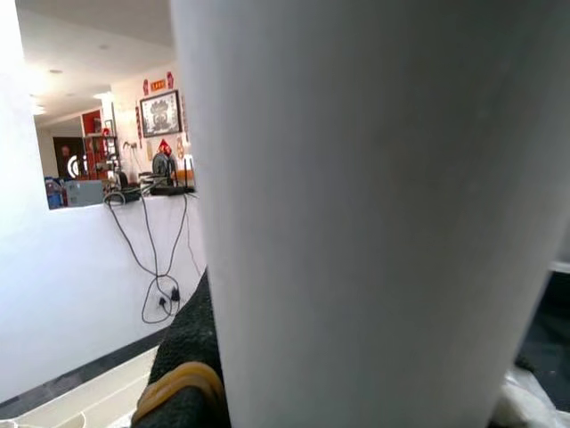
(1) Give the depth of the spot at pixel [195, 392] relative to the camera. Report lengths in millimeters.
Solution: Maybe 67 millimeters.
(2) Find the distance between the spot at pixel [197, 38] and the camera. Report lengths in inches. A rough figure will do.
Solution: It's 2 inches away.
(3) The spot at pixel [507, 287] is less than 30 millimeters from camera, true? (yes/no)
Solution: No
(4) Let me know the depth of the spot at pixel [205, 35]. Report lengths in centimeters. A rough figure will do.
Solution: Estimated at 5 centimeters.
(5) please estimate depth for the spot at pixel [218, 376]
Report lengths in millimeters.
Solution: It's roughly 70 millimeters from the lens.
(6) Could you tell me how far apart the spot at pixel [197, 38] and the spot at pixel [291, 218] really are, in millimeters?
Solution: approx 28 millimeters
